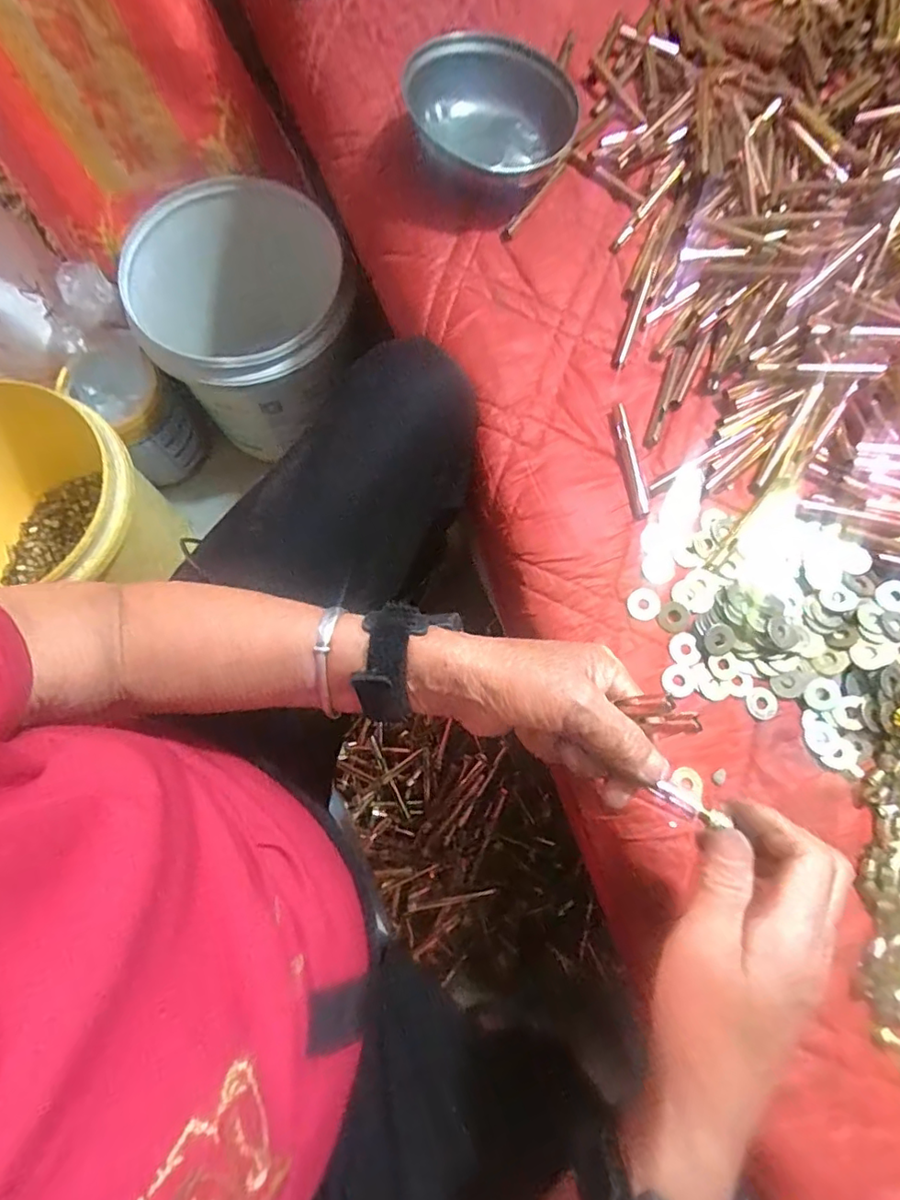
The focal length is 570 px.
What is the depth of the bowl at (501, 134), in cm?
47.6
